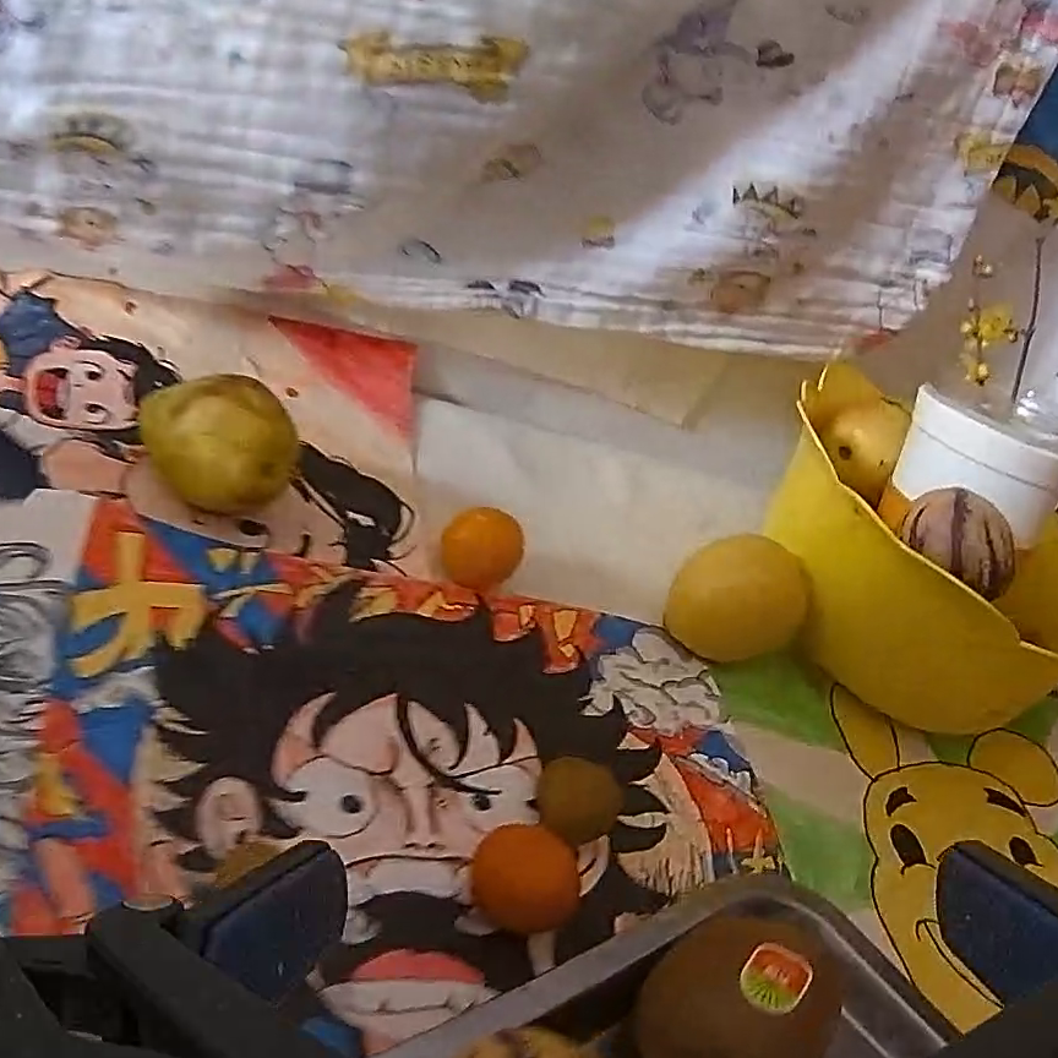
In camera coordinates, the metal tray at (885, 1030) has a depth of 0.284 m.
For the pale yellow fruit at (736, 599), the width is 0.064 m.
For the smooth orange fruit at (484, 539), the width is 0.033 m.
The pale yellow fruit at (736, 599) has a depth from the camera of 0.382 m.
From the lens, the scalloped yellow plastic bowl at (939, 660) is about 0.382 m away.
